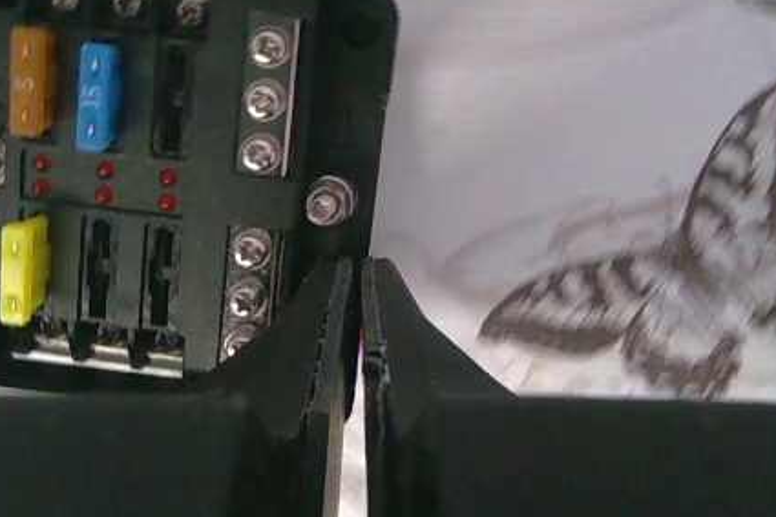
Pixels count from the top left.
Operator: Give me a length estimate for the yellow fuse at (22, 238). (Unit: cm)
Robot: Lengthwise, the yellow fuse at (22, 238) comes in at around 2.0 centimetres.
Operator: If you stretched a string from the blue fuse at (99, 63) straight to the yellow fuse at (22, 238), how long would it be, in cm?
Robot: From the blue fuse at (99, 63) to the yellow fuse at (22, 238) it is 3.6 centimetres.
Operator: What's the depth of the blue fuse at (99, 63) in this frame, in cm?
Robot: The blue fuse at (99, 63) has a depth from the camera of 13.5 centimetres.
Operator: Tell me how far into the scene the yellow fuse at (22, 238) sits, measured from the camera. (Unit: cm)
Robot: The camera sees the yellow fuse at (22, 238) at a depth of 13.5 centimetres.
